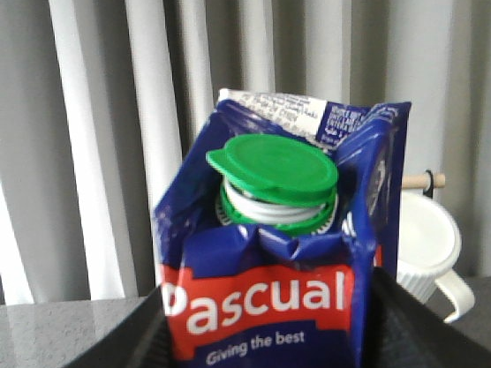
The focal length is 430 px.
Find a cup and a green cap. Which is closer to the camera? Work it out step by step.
Cup: pixel (428, 236), depth ≈ 33.4 cm
Green cap: pixel (283, 170), depth ≈ 9.6 cm
Depths: 9.6 < 33.4
Closer: green cap
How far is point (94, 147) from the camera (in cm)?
50.6
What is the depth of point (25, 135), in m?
0.51
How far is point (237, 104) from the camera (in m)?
0.12
